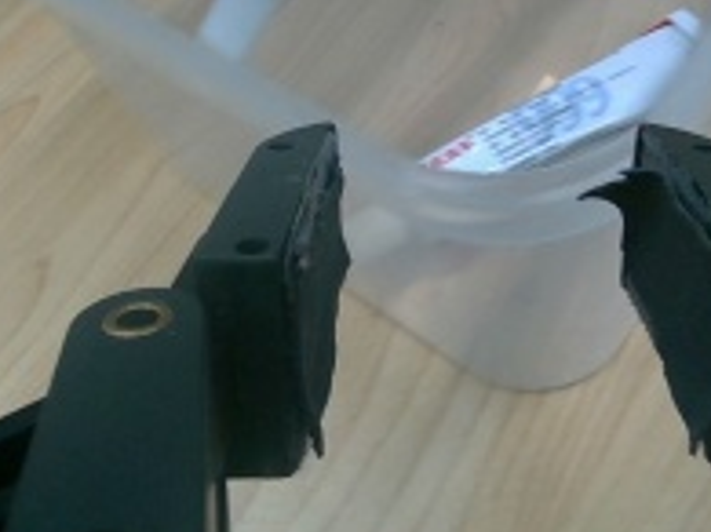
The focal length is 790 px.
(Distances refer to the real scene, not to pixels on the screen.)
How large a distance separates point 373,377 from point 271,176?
0.438ft

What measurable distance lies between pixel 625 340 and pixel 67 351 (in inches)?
6.65

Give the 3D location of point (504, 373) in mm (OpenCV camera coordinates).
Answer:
(40, 29, 212)

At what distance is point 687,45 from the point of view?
0.243 m

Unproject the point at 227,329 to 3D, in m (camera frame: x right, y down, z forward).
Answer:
(-0.013, 0.006, 0.083)

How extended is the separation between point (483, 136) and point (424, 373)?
0.230ft

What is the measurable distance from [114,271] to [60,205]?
0.038 meters

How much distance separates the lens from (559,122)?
0.747 ft

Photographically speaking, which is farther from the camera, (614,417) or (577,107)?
(577,107)

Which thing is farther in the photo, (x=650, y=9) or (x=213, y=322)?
(x=650, y=9)

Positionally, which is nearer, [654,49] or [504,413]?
[504,413]

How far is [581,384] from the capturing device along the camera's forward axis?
20.8cm

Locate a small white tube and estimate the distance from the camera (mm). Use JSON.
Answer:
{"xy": [559, 107], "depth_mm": 230}

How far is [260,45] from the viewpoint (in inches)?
11.63

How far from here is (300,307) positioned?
84mm

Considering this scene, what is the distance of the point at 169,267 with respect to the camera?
257mm

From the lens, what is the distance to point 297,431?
87mm

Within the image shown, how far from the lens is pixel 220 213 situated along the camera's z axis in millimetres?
90
